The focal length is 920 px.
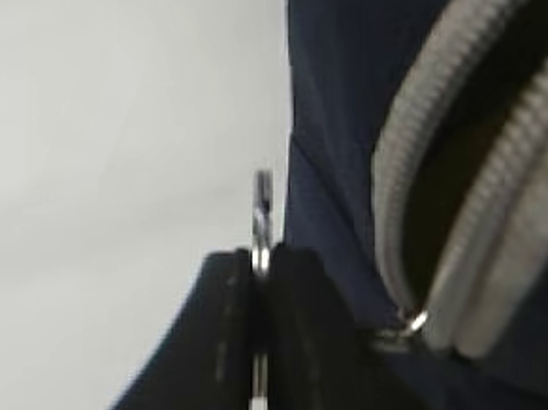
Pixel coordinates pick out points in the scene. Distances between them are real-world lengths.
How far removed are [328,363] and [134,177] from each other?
234 mm

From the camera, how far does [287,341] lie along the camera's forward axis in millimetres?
95

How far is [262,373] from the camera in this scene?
10.8 cm

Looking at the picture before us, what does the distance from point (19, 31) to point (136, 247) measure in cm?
14.2

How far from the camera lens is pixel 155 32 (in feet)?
1.223

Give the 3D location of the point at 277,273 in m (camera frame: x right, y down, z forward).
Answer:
(0.000, 0.008, 0.110)

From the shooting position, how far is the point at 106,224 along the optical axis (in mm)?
305

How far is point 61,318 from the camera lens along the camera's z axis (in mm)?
282

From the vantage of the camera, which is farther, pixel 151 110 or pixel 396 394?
pixel 151 110

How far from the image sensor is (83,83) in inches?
14.05

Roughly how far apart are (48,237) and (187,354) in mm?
222

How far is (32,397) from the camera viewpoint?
265mm

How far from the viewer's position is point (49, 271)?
0.969 ft

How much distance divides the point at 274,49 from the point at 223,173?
6.7cm

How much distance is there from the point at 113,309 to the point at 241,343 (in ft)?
0.630

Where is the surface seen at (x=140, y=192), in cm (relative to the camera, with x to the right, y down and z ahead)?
(-4.5, -0.4, 31.2)

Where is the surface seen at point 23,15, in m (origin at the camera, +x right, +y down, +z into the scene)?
(-0.109, -0.082, 0.395)

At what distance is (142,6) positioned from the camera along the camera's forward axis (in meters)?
0.386
